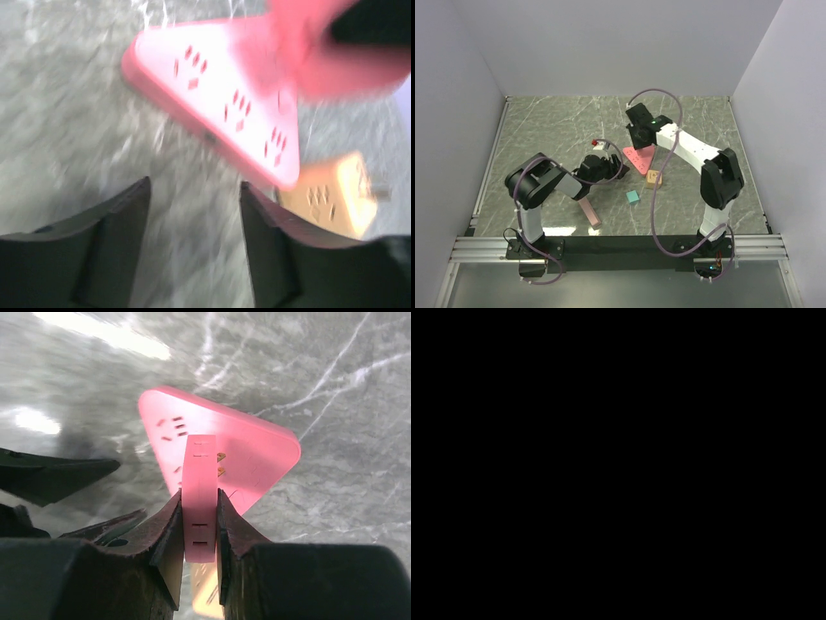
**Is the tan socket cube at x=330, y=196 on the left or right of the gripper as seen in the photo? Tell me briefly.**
Hmm, right.

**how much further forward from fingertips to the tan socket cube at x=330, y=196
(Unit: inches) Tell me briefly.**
Still 0.6 in.

